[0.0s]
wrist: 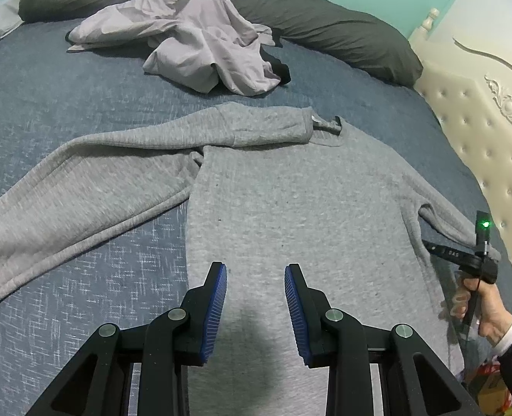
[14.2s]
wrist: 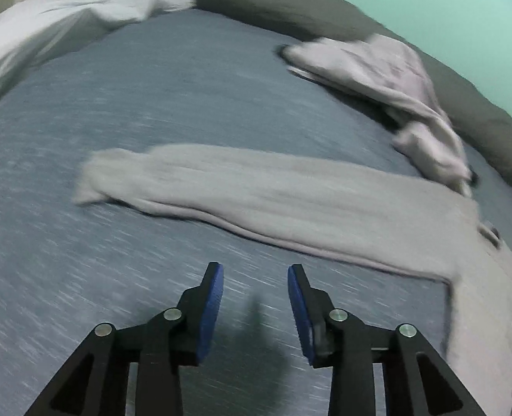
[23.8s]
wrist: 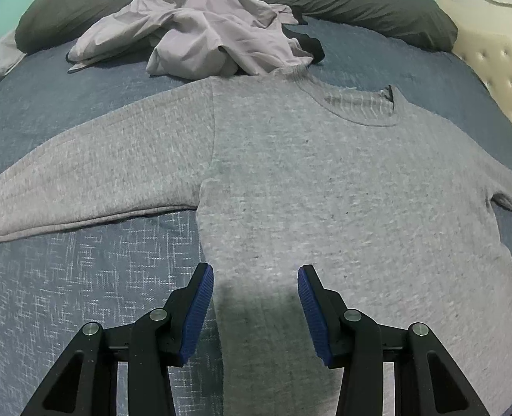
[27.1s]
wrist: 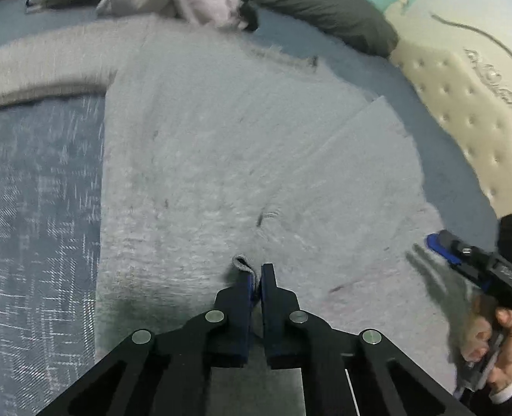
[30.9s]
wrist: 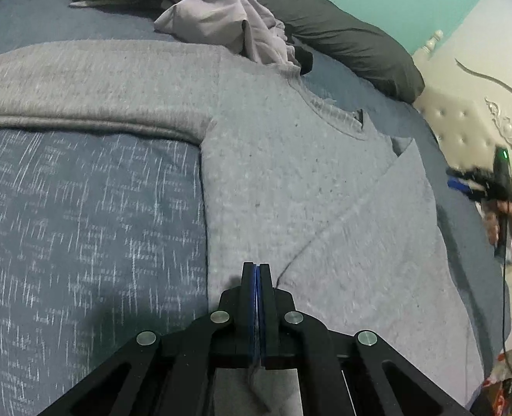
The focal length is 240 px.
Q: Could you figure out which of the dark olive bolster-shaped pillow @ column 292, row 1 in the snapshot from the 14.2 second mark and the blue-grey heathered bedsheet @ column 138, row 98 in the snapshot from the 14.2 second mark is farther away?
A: dark olive bolster-shaped pillow
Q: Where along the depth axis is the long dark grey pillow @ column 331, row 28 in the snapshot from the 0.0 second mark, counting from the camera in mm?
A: 687
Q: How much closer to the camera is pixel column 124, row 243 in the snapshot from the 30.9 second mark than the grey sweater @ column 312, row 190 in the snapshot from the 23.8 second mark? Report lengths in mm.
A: 109
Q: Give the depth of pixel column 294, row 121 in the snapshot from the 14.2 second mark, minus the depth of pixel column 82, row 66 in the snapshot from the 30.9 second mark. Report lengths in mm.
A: 192
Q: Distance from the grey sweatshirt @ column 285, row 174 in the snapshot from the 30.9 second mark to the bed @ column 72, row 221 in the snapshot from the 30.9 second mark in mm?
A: 178
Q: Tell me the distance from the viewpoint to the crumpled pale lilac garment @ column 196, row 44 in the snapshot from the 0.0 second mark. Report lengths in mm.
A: 314
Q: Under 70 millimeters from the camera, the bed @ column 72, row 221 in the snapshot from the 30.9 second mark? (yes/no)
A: no
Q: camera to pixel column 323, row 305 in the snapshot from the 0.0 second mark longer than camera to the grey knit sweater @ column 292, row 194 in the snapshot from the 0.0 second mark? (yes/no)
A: no
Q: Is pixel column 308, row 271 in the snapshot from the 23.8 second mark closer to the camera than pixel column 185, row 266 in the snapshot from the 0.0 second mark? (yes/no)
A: yes
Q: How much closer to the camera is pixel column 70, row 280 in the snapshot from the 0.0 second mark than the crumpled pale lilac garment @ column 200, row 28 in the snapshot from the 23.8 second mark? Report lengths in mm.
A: 63
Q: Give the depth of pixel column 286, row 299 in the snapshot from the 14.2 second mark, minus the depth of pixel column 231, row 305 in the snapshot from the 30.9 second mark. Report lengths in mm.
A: 108
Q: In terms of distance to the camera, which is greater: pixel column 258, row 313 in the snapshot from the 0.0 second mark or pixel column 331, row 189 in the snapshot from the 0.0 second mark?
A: pixel column 331, row 189 in the snapshot from the 0.0 second mark
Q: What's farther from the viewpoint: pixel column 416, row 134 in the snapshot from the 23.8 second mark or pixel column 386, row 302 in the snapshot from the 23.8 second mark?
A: pixel column 416, row 134 in the snapshot from the 23.8 second mark
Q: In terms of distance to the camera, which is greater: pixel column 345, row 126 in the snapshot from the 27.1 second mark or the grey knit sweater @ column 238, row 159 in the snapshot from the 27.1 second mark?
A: pixel column 345, row 126 in the snapshot from the 27.1 second mark
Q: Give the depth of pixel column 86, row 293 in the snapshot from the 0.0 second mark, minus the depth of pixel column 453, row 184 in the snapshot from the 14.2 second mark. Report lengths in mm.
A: -169
